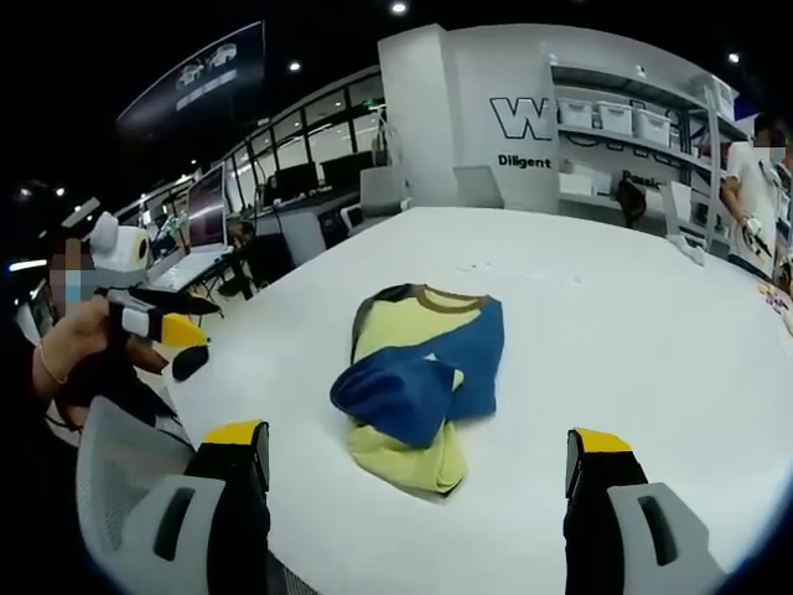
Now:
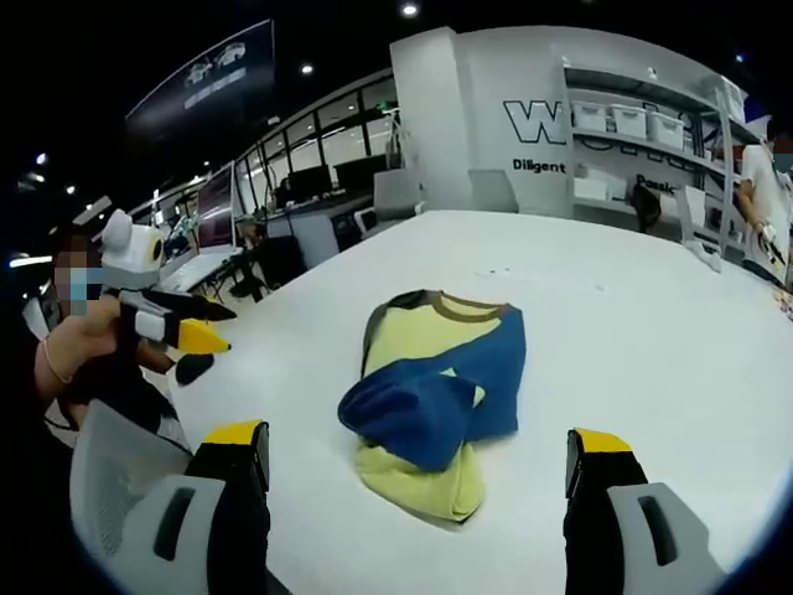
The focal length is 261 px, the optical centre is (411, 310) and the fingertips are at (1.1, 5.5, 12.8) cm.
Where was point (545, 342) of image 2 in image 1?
[525, 332]
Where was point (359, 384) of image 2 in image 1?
[350, 370]
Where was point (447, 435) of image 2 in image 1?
[430, 415]
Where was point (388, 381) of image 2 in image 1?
[375, 367]
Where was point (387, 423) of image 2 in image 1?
[375, 404]
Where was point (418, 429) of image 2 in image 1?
[403, 410]
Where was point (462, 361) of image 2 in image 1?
[444, 348]
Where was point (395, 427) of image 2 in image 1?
[383, 408]
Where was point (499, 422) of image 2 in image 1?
[479, 403]
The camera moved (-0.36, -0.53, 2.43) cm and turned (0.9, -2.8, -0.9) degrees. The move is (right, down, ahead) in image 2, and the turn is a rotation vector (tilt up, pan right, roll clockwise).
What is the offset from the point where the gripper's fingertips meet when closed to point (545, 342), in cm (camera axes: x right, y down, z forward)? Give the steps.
In image 1: (525, 332)
Lens distortion: small
With the camera's turn undone = (525, 332) rotated by (-0.9, 2.8, 0.9) degrees = (540, 339)
Disparity in x = 540 - 545 = -5 px, too small to triangulate
Depth ≈ 32.7 cm
Right of the camera ≈ 18.7 cm
Down from the camera ≈ 4.5 cm
From the fingertips = (right, down, depth) - fingertips = (18.7, 4.5, 32.7) - (1.1, 5.5, 12.8) = (17.6, -1.0, 19.9) cm
If I closed now, would that point be between the fingertips? no
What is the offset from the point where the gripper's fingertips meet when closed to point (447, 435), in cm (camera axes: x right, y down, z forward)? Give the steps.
In image 1: (430, 415)
Lens distortion: too large to triangulate
Depth ≈ 19.7 cm
Right of the camera ≈ 3.0 cm
Down from the camera ≈ 10.4 cm
From the fingertips = (right, down, depth) - fingertips = (3.0, 10.4, 19.7) - (1.1, 5.5, 12.8) = (1.9, 4.9, 6.9) cm
If I closed now, would that point be between the fingertips? no
